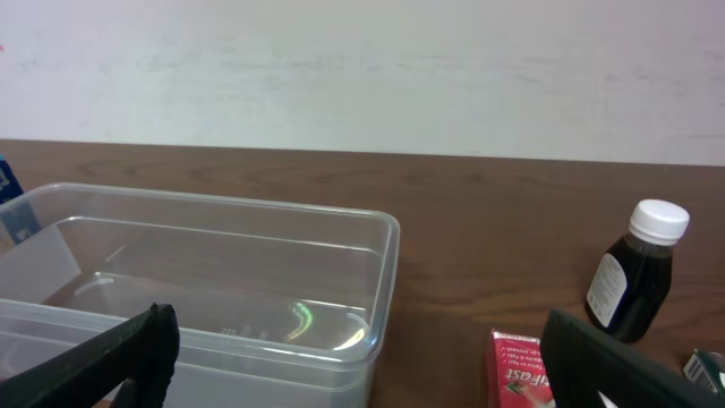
Operator: In gripper terms, how much left/right and up/down until the tool tip points at the red box seen at (519, 390)?
Robot: right by 0.097 meters and down by 0.126 meters
Operator: Do you need to move left to be aligned with the container seen at (270, 271)? Return a boolean.
Robot: true
Operator: The white cap seen at (660, 219): left or right of the hand?
Robot: right
